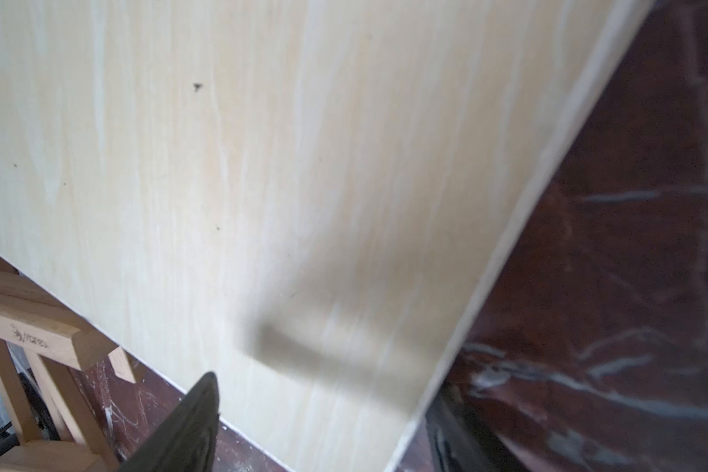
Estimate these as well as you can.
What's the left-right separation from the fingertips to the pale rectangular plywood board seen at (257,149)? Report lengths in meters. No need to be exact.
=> 0.02 to the left
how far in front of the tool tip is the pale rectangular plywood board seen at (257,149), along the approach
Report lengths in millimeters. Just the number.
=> 18
